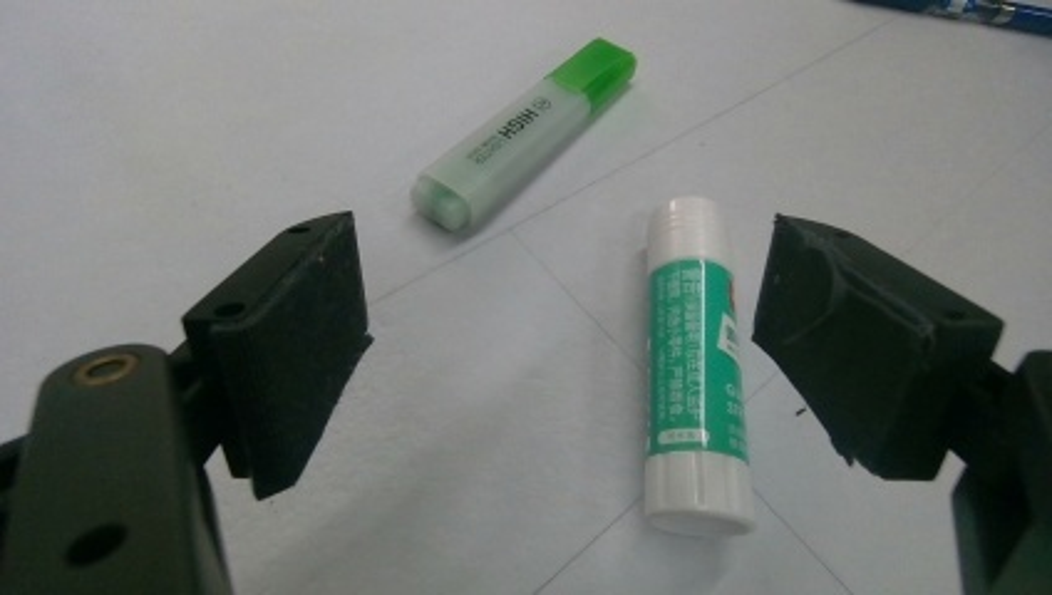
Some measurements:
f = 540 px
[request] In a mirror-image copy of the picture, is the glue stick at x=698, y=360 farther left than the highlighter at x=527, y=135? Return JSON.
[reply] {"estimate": "yes"}
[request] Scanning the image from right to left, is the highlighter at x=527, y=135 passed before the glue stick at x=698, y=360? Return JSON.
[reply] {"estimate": "no"}
